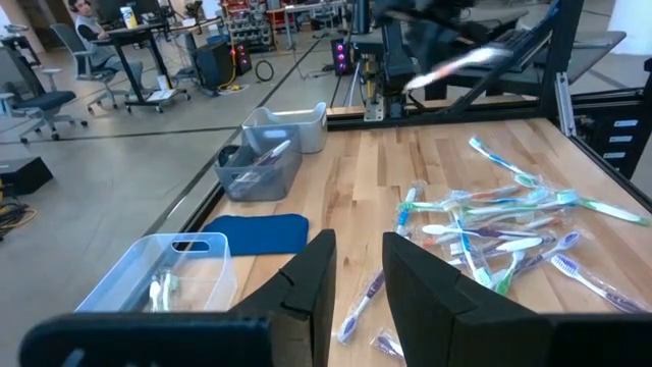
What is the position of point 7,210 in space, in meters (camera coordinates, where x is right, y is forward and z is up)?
(-2.328, 2.368, -0.173)

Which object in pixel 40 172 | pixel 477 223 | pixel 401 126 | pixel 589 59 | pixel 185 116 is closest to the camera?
pixel 477 223

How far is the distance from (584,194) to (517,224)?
0.424 feet

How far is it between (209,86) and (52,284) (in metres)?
3.037

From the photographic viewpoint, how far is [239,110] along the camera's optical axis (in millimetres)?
3270

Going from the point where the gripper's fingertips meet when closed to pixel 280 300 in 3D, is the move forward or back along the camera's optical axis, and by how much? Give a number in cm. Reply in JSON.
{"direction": "back", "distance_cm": 4.7}

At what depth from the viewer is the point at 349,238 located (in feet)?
1.579

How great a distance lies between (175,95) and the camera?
12.994 ft

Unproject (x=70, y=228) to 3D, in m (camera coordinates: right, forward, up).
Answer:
(-1.648, 2.083, -0.269)

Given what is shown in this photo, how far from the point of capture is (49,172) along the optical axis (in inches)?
108.94

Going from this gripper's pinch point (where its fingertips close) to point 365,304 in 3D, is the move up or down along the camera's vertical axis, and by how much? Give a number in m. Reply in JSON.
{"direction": "down", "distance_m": 0.120}

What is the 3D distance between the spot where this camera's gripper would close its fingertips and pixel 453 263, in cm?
34.8

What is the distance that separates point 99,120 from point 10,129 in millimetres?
1121

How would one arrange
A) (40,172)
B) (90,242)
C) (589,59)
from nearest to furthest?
(589,59) < (90,242) < (40,172)

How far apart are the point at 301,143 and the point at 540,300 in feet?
1.650

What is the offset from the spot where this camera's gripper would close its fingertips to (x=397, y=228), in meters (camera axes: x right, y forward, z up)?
(0.089, 0.365, -0.041)

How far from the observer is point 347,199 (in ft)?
1.814

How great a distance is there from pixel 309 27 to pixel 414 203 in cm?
488.8

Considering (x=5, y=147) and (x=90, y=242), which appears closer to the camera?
(x=90, y=242)

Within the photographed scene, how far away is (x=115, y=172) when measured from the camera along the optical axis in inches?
102.20

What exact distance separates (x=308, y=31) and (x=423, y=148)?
4.746 meters

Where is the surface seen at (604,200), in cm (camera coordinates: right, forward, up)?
(39.3, 46.5, -1.9)

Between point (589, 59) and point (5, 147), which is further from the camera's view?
point (5, 147)

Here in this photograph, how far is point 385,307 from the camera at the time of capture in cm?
38.4

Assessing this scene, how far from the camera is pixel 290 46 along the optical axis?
476.6cm

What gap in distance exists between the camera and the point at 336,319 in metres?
0.382
